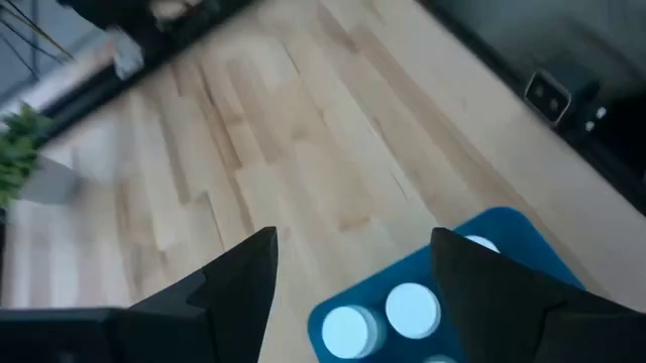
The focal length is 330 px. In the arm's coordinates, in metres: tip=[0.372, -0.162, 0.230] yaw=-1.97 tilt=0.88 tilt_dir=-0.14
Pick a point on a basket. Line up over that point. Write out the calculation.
Basket: pixel (505, 227)
Going straight down, the gripper lands at: (403, 303)
Gap right in the image ≈ 0.083 m
Gap up in the image ≈ 0.055 m
Image right, in the arm's axes = (cos(yaw), sin(yaw)) = (cos(-1.97), sin(-1.97)) = (-0.389, -0.921)
Image up, in the arm's axes = (-sin(yaw), cos(yaw)) = (0.921, -0.389)
Move = gap right * image right + gap up * image up = 0.083 * (-0.389, -0.921) + 0.055 * (0.921, -0.389) = (0.018, -0.098) m
New position = tip + move = (0.372, -0.162) + (0.018, -0.098) = (0.390, -0.260) m
Length of the move = sqrt(0.018^2 + (-0.098)^2) = 0.100 m
Lined up before moving (within 0.02 m)? 0.100 >= 0.02, so no
